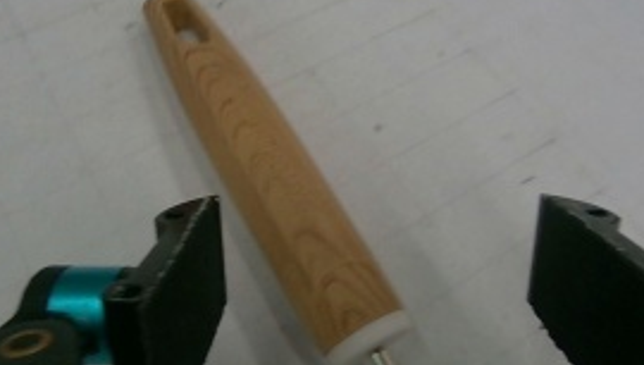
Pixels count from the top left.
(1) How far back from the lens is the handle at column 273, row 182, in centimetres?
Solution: The handle at column 273, row 182 sits about 11.9 centimetres away.
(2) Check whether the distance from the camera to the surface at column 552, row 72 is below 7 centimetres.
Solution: No.
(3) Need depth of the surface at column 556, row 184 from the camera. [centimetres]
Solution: 14.4 centimetres from the camera.
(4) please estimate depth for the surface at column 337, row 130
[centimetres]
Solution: I'd say 15.0 centimetres.
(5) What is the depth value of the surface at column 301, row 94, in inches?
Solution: I'd say 6.1 inches.
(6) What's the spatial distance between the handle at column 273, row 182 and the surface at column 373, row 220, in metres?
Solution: I'd say 0.032 metres.
